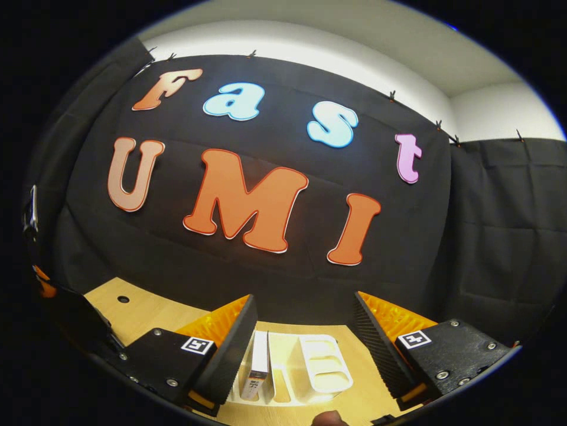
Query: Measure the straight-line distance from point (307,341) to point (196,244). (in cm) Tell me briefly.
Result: Best guess: 49.0 cm.
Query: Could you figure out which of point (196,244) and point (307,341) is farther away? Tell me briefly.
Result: That's point (196,244).
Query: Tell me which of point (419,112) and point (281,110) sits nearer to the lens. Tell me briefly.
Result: Point (281,110) is closer.
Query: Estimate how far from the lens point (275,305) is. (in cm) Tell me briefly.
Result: The depth is 67.4 cm.
